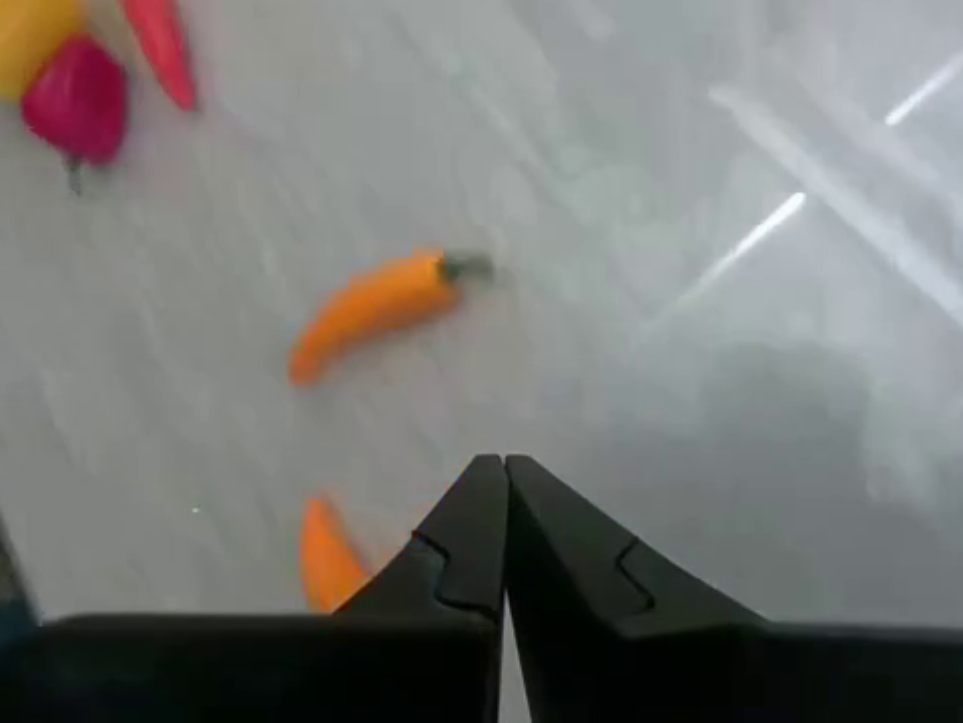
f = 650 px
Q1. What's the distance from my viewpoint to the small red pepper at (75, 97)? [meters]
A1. 0.208 meters.

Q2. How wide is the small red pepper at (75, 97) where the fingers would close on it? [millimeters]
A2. 35 millimeters.

